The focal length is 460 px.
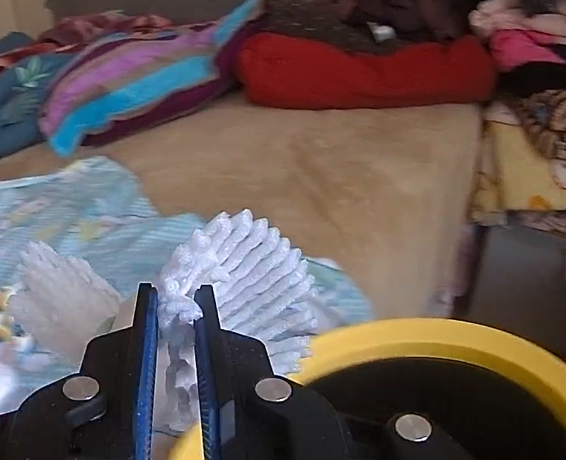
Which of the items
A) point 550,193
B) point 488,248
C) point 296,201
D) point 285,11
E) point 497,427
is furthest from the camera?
point 285,11

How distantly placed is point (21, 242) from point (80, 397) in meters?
0.488

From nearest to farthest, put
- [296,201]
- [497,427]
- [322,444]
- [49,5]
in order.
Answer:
[322,444]
[497,427]
[296,201]
[49,5]

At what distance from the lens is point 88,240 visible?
476mm

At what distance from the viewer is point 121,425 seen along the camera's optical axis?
0.071 meters

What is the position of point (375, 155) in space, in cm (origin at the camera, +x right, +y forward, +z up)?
(13.3, 63.2, 10.2)

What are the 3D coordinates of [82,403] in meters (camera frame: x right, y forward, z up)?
(-0.033, 0.070, -0.031)

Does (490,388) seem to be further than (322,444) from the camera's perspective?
Yes

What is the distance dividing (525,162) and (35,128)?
0.996m

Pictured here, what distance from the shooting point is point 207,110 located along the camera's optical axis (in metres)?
0.900

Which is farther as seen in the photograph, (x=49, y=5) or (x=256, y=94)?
(x=49, y=5)

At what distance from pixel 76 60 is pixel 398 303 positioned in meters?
0.784

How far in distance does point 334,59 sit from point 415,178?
0.318 meters

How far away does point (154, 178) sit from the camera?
63.9cm

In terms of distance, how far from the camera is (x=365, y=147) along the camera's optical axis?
2.156 feet

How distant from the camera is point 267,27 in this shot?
33.99 inches

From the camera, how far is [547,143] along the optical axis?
0.680 m

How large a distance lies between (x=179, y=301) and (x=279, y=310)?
0.040 m

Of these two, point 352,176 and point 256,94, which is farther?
point 256,94

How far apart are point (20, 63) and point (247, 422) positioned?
1.075 meters

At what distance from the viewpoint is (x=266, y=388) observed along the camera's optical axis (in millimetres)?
83

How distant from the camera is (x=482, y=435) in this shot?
0.291 meters

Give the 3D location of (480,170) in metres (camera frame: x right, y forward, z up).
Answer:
(0.373, 0.791, 0.099)
